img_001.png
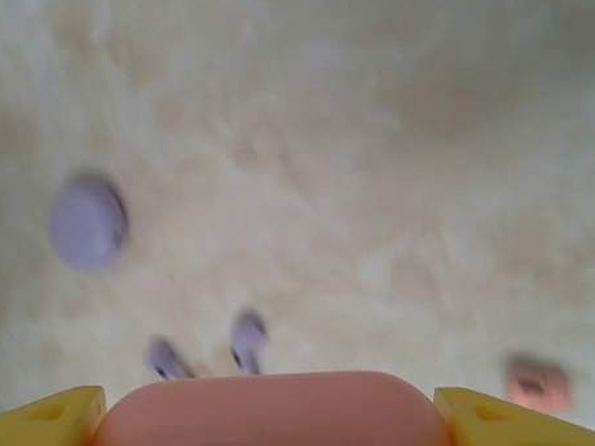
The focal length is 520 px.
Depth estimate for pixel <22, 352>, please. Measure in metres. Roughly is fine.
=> 0.33m
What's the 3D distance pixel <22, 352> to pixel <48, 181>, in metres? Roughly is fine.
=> 0.12m
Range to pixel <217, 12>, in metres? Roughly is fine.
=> 0.25m
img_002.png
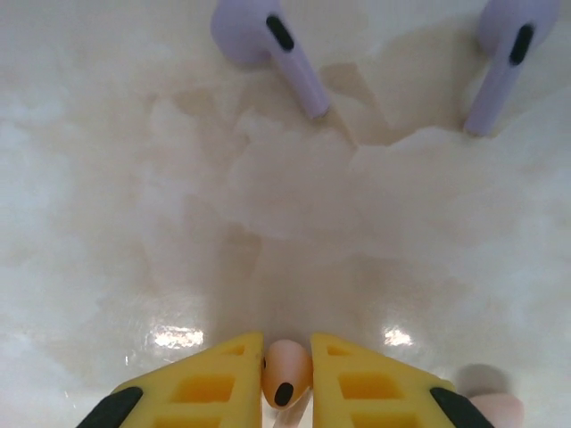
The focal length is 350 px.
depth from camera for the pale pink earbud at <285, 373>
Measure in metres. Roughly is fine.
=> 0.08m
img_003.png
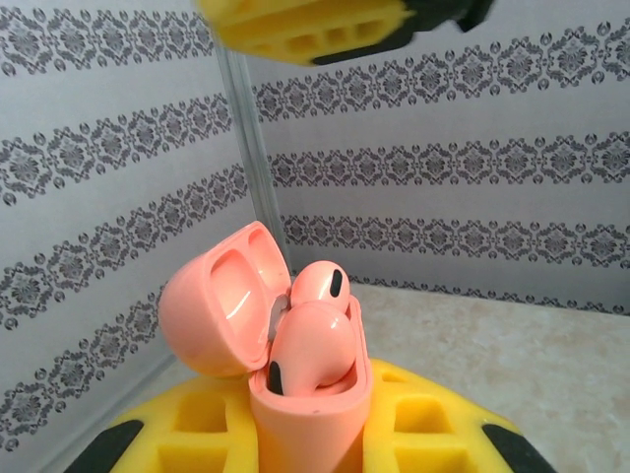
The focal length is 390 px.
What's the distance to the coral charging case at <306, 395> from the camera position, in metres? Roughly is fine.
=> 0.06m
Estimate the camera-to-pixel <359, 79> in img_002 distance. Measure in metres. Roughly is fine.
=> 0.08m
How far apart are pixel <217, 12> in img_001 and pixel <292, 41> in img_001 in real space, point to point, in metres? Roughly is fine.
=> 0.05m
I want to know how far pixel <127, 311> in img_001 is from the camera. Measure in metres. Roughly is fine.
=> 0.29m
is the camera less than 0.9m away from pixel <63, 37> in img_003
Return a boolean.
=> true
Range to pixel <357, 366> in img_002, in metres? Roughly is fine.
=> 0.07m
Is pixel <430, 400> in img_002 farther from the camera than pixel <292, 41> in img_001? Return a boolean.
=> false
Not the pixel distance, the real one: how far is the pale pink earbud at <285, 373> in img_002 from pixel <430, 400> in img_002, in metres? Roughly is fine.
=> 0.04m
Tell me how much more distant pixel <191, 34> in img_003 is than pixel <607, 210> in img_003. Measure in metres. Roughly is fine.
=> 0.11m
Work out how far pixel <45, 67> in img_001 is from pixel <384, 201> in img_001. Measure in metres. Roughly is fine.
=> 0.23m
